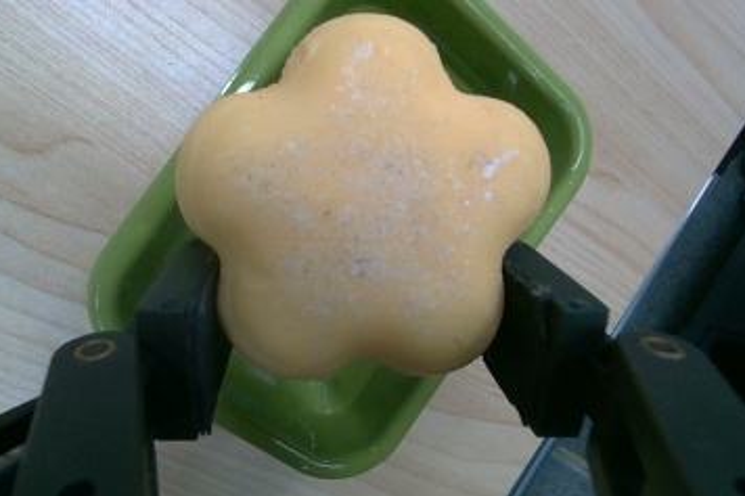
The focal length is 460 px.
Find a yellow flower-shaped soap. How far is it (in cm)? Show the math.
Pixel: (360, 181)
Edge pixels: (215, 101), (497, 325)
Apparent size = √((497 − 215)² + (325 − 101)²) = 360 px
Actual size ≈ 5.9 cm
Distance = focal length × actual size / apparent size = 460 × 5.9 / 360 = 7.5 cm
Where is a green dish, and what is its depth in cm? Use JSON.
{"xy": [331, 423], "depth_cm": 13.9}
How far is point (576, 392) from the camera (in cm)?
7.1
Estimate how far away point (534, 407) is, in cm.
7.4
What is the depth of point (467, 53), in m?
0.132
